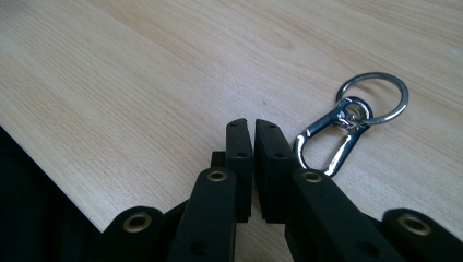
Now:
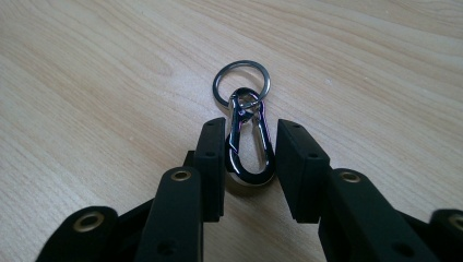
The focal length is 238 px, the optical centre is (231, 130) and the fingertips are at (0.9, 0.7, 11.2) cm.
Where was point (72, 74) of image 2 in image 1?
[200, 48]
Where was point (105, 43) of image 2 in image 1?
[224, 20]
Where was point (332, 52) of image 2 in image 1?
[455, 23]
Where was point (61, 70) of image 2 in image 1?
[190, 44]
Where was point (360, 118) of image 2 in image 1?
out of view
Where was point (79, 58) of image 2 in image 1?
[204, 34]
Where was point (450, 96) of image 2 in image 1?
out of view
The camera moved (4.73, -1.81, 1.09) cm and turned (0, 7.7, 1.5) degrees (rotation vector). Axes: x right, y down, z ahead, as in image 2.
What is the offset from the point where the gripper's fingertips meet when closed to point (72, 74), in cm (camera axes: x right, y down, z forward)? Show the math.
Match in image 1: (200, 48)
Lens distortion: small
Corrected for the turn = (200, 48) rotated by (0, -7.7, -1.5) degrees = (164, 47)
Parallax in x = 164 - 72 = 92 px
Pixels from centre = 164 - 231 = -67 px
Depth = (focal length * move right - pixels from centre * move ahead) / parallax = (238 * 4.73 - (-67) * 1.09) / 92 = (1125.74 - (-73.03)) / 92 = 1198.77 / 92 = 13.0 cm
Right of the camera = (x - centre x) * depth / focal length = (72 - 231) * 13.0 / 238 = -8.7 cm
Down from the camera = (y - centre y) * depth / focal length = (74 - 130) * 13.0 / 238 = -3.1 cm
From the fingertips = (right, down, depth) - fingertips = (-8.7, -3.1, 13.0) - (0.9, 0.7, 11.2) = (-9.6, -3.8, 1.8) cm
Between the fingers? no
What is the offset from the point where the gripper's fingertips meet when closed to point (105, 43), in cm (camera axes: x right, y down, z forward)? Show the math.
Match in image 1: (224, 20)
Lens distortion: small
Corrected for the turn = (224, 20) rotated by (0, -7.7, -1.5) degrees = (189, 19)
Parallax in x = 189 - 105 = 84 px
Pixels from centre = 189 - 231 = -42 px
Depth = (focal length * move right - pixels from centre * move ahead) / parallax = (238 * 4.73 - (-42) * 1.09) / 84 = (1125.74 - (-45.78)) / 84 = 1171.52 / 84 = 13.9 cm
Right of the camera = (x - centre x) * depth / focal length = (105 - 231) * 13.9 / 238 = -7.4 cm
Down from the camera = (y - centre y) * depth / focal length = (43 - 130) * 13.9 / 238 = -5.1 cm
From the fingertips = (right, down, depth) - fingertips = (-7.4, -5.1, 13.9) - (0.9, 0.7, 11.2) = (-8.3, -5.8, 2.7) cm
Between the fingers? no
